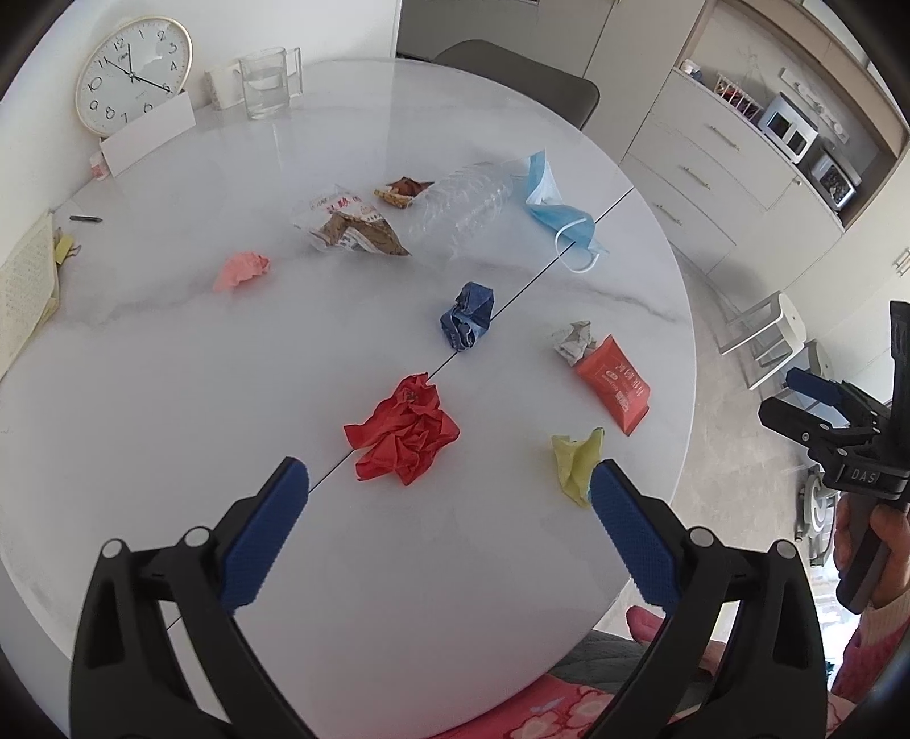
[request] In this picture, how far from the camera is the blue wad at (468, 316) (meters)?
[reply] 0.293 m
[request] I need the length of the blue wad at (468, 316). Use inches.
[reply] 2.2 in
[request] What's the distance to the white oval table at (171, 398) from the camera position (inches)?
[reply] 9.1 in
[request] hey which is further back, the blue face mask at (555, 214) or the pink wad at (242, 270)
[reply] The blue face mask
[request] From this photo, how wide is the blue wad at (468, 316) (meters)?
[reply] 0.037 m
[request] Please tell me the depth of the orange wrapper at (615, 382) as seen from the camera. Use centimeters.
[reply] 28.0 cm
